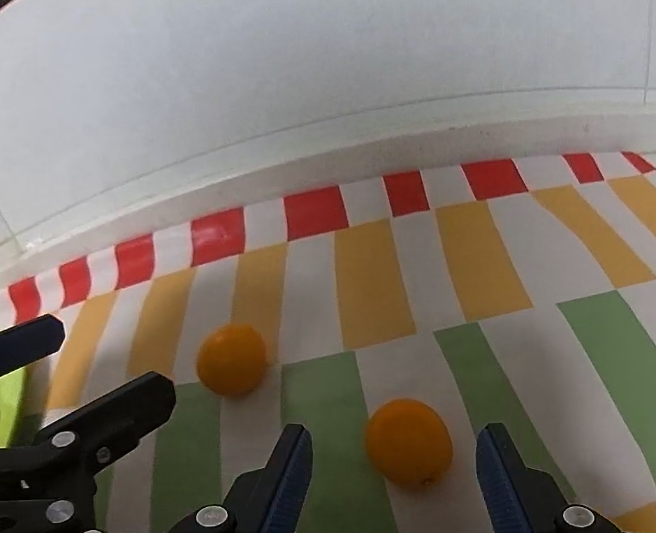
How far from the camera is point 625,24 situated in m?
0.252

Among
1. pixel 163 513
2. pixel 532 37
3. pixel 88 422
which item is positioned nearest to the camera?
pixel 88 422

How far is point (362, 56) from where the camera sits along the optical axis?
276 mm

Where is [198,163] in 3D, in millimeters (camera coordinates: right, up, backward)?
(-100, 79, -311)

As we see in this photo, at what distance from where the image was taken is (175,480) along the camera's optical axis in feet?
0.562

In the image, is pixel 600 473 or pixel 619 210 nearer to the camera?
pixel 600 473

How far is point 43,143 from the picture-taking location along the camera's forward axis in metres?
0.280

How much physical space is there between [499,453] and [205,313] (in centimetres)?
20.6

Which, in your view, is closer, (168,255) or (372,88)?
(372,88)

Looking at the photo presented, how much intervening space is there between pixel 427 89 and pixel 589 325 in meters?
0.204

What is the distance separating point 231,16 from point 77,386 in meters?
0.257

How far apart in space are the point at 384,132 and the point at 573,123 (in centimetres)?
15.5

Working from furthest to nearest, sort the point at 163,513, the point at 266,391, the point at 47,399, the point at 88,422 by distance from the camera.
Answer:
the point at 47,399
the point at 266,391
the point at 163,513
the point at 88,422

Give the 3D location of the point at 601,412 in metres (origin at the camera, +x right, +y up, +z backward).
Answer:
(0.114, -0.060, -0.147)

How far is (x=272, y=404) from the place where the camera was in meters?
0.194

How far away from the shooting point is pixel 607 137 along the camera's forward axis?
0.298 meters

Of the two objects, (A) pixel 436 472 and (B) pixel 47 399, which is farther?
(B) pixel 47 399

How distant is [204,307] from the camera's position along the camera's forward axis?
0.263 meters

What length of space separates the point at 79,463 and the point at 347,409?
0.119m

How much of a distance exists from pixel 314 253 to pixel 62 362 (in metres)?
0.197

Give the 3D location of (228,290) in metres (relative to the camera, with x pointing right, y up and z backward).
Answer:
(-0.064, -0.015, -0.270)

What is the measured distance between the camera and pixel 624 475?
0.122m

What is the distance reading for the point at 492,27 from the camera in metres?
0.264
